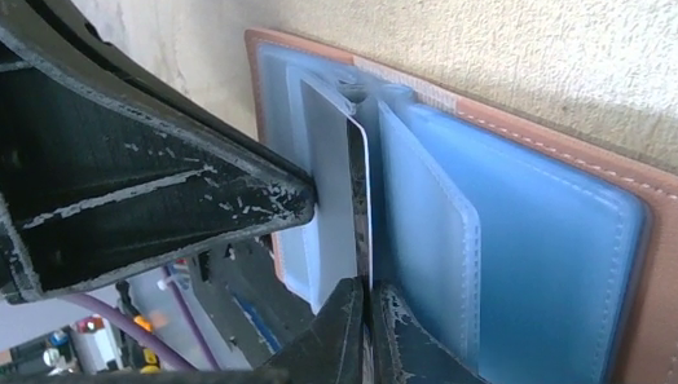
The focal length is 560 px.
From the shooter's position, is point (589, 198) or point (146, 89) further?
point (146, 89)

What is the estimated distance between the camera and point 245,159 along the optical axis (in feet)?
0.538

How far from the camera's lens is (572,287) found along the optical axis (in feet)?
0.331

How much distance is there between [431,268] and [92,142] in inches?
3.80

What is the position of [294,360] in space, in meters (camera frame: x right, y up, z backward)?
(-0.007, -0.026, -0.087)

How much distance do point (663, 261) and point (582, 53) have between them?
0.037 m

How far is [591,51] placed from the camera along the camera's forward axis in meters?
0.091

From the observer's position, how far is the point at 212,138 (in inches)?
6.32

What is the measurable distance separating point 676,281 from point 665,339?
1.2 cm

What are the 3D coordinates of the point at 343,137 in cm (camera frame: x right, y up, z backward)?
(0.1, 1.4, -14.7)

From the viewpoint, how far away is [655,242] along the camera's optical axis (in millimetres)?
89

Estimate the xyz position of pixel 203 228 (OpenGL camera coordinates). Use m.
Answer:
(-0.040, -0.011, -0.172)

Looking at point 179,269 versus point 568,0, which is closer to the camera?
point 568,0

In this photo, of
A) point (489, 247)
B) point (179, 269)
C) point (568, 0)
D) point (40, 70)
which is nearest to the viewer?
point (568, 0)

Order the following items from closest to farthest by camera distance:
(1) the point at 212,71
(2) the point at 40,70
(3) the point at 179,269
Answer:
1. (2) the point at 40,70
2. (1) the point at 212,71
3. (3) the point at 179,269

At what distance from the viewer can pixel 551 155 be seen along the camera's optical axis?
10.1 centimetres

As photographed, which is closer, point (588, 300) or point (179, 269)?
point (588, 300)

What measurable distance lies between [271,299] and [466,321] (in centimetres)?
16.7

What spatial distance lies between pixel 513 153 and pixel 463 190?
0.016 meters

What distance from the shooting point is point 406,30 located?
130mm

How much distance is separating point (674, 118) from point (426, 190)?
5.6 centimetres

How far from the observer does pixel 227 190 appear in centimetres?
16.8

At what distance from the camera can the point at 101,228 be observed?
167 millimetres
